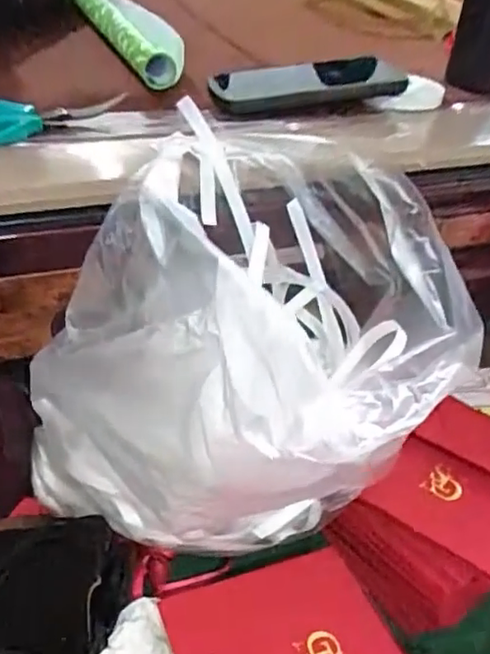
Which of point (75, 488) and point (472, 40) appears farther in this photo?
point (472, 40)

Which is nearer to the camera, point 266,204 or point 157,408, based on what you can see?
point 157,408

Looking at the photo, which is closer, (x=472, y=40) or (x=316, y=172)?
(x=316, y=172)

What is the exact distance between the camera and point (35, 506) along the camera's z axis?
0.538m

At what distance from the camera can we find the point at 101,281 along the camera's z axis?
395mm

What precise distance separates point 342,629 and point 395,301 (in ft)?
0.732

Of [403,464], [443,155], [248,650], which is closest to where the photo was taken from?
[248,650]

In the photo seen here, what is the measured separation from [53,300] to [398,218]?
23.3cm

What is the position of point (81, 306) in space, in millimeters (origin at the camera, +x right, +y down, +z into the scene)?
(-101, -11, 390)

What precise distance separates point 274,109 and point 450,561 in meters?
0.369

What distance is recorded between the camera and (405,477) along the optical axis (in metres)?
0.461

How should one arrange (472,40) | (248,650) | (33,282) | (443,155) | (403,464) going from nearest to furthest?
(248,650) < (33,282) < (403,464) < (443,155) < (472,40)

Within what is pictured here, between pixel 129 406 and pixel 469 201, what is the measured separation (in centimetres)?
31.6

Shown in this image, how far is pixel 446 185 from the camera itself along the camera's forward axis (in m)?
0.514

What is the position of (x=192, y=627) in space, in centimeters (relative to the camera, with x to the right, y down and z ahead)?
(-3.5, 20.1, 39.9)

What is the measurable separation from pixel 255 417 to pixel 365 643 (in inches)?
10.07

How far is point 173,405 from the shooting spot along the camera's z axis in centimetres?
41.4

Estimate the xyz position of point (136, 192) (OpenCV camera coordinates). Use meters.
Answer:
(-0.069, -0.083, 0.413)

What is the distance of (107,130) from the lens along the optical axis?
481mm

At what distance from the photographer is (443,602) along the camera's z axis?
0.427 metres

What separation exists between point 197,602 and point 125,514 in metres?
0.079

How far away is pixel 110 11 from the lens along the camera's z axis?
2.226ft

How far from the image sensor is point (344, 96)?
1.742ft
